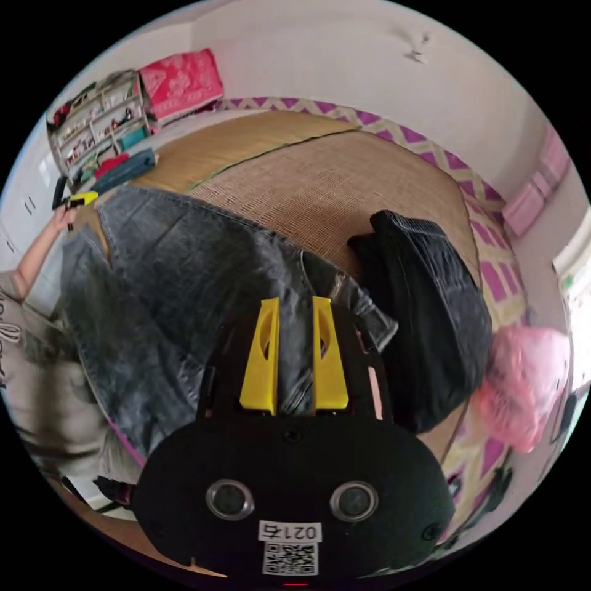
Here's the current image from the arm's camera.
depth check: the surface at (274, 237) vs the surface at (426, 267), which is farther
surface at (274, 237)
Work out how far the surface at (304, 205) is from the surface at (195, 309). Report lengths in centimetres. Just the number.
40
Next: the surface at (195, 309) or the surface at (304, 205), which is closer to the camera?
surface at (195, 309)
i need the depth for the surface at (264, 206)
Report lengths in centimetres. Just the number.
45
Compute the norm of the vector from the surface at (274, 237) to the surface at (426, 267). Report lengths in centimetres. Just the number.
33
